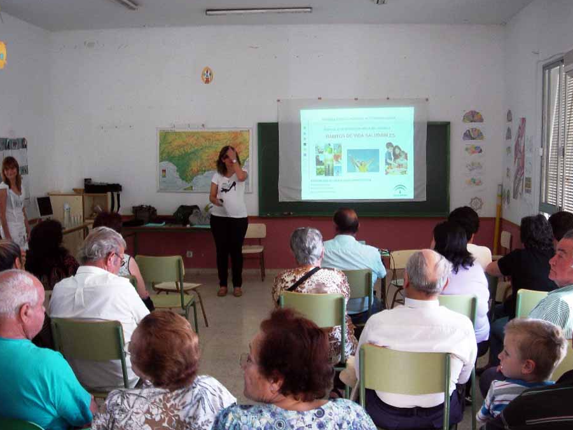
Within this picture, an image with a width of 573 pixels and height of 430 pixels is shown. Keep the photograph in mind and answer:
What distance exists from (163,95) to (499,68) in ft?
13.7

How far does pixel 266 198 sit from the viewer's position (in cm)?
766

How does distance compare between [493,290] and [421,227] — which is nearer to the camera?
[493,290]

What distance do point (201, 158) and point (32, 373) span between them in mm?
5758

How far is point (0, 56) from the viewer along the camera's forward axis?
6.40m

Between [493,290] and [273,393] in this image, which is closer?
[273,393]

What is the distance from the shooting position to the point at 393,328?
2.41 meters

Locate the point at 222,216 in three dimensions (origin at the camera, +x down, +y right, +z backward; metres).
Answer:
(0.02, -0.72, -6.77)

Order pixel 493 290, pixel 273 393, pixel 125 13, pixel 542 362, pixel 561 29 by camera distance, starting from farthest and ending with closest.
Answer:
1. pixel 125 13
2. pixel 561 29
3. pixel 493 290
4. pixel 542 362
5. pixel 273 393

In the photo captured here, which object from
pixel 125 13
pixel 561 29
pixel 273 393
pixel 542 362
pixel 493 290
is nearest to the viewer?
pixel 273 393

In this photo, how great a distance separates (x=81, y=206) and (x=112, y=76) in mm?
1716

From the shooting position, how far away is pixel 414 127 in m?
7.46

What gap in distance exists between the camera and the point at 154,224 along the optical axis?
747 cm

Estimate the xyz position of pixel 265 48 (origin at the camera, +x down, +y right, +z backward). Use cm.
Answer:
(-207, -26, -749)

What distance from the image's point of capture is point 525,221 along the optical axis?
3667 mm

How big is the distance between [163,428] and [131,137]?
640 centimetres

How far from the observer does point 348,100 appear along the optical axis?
7.48m

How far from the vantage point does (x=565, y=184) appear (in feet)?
17.8

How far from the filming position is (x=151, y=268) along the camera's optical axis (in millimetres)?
4709

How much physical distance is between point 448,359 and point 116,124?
21.1 feet

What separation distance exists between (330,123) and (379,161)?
2.52ft

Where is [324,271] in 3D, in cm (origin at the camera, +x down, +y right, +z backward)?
(32, 22, -346)

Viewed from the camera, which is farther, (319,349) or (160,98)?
(160,98)
